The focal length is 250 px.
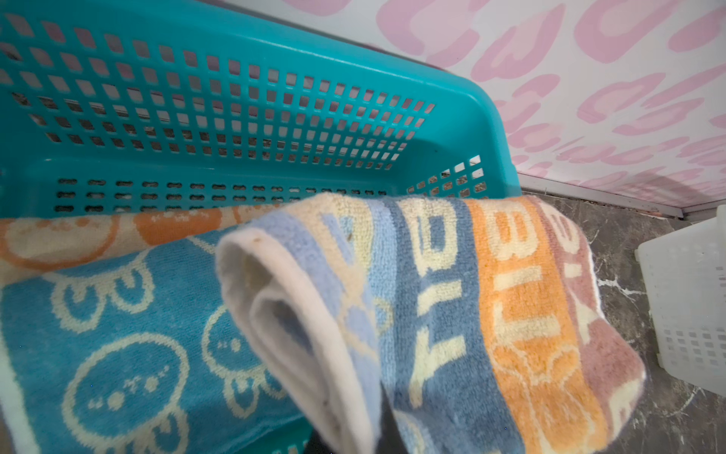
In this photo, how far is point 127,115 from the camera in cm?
16.0

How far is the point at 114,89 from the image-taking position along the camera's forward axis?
5.76 inches

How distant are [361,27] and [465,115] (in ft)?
0.324

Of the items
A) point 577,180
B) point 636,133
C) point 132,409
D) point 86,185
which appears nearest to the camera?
point 132,409

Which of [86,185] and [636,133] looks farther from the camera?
[636,133]

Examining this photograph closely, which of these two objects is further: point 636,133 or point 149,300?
point 636,133

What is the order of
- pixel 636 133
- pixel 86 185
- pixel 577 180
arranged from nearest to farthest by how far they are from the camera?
pixel 86 185 → pixel 636 133 → pixel 577 180

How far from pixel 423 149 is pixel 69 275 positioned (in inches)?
9.87

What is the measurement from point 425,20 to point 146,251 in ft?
0.730

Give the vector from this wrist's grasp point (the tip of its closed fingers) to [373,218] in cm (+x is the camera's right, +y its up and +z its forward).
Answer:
(1.0, 5.4, 2.4)

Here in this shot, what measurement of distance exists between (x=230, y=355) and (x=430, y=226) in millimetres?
140

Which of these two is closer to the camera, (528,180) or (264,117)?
(264,117)

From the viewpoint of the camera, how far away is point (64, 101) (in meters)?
0.141

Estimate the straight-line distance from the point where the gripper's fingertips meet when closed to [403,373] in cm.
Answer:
4.0

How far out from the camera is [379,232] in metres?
0.119

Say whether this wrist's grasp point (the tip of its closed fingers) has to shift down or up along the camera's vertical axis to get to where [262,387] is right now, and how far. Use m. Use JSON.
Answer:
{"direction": "down", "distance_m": 0.043}

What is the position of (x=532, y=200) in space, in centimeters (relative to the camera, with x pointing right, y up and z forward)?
(12.0, 1.6, 16.9)

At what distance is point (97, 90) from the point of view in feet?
0.459

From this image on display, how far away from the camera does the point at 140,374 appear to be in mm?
137

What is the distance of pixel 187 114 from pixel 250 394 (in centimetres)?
16.9

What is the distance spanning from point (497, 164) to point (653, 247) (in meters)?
0.454

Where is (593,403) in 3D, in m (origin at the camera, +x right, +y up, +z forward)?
(0.132, -0.090, 0.139)

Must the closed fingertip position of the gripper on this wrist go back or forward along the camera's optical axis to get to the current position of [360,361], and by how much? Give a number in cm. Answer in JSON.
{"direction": "back", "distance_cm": 2.3}

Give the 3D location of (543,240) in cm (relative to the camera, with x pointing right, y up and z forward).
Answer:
(11.9, -0.8, 15.8)

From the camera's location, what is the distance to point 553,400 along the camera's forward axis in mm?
140

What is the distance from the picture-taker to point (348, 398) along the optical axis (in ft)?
0.211

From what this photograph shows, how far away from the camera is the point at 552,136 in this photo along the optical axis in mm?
307
